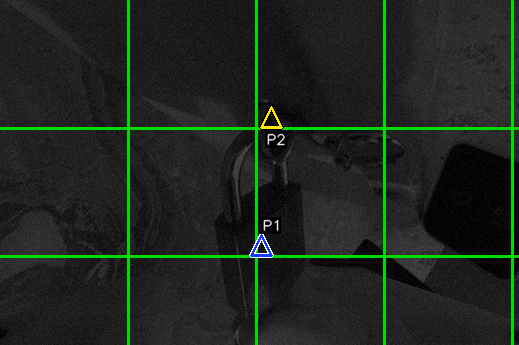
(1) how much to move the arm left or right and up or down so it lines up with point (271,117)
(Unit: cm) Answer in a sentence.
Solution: You'd go 0 cm to the right and 4 cm up.
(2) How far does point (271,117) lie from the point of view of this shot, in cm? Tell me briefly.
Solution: Depth: 10 cm.
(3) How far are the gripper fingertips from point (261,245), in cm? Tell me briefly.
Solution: Close to 1 cm.
